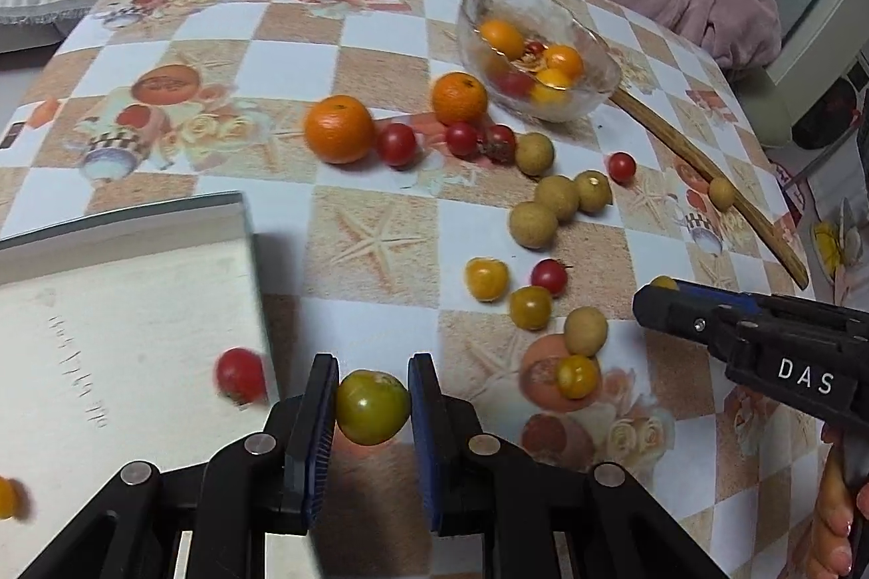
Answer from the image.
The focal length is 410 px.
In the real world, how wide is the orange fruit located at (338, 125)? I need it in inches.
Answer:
1.4
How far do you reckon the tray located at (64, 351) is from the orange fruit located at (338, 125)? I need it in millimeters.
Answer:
178
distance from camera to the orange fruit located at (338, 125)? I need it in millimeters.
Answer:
199
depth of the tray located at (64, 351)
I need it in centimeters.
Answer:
15.3
